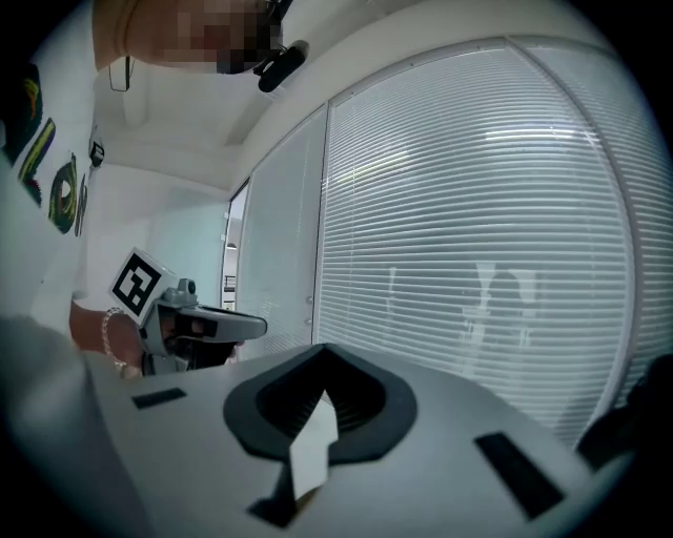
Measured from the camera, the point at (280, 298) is 875 mm away.
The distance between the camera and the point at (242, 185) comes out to 1724 mm.
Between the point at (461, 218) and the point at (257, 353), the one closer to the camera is the point at (461, 218).
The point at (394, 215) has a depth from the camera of 494 mm.
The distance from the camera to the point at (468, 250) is 346 mm.
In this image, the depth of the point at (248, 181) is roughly 1653 mm.
